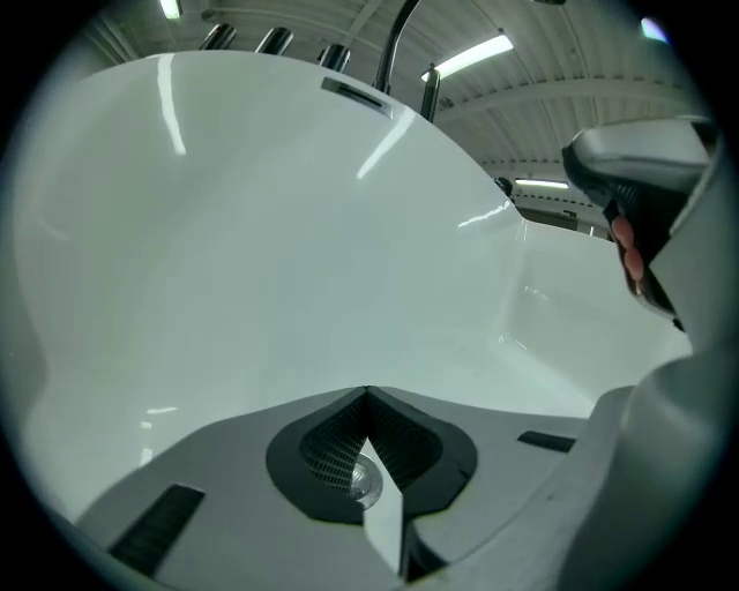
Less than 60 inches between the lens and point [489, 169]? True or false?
False.

